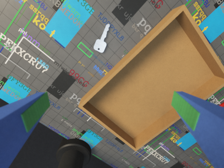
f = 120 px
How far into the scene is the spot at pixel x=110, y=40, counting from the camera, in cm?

roughly 24.3 centimeters

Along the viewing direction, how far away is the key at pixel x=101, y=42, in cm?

roughly 24.1 centimeters

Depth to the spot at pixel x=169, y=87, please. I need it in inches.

roughly 11.2 inches

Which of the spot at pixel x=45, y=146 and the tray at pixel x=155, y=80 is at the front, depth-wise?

the tray at pixel x=155, y=80

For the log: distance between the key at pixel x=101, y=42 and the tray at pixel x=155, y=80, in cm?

roughly 14.4 centimeters

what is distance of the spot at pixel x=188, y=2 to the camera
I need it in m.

roughly 0.228 meters

